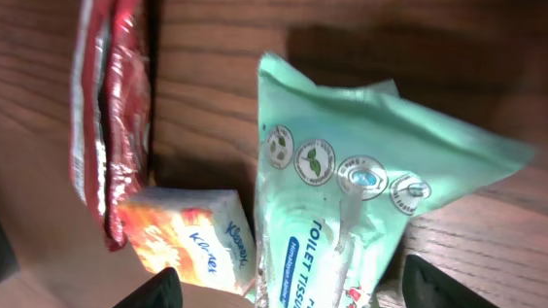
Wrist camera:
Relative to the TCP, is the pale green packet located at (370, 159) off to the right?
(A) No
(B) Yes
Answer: B
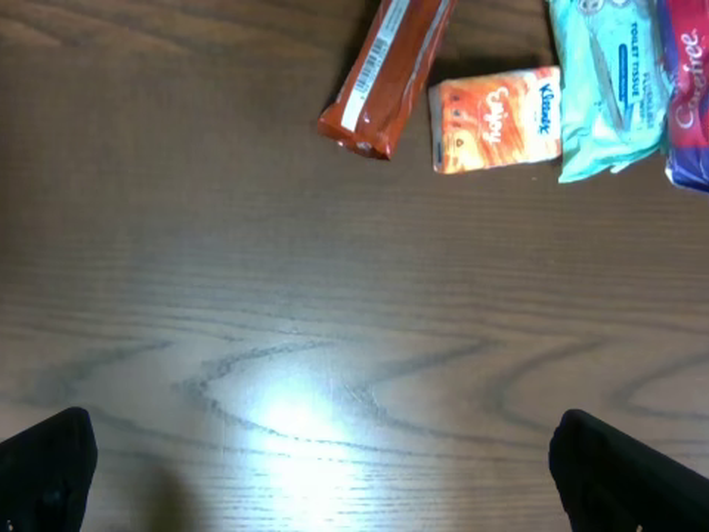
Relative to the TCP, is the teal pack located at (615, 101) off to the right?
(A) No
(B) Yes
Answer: B
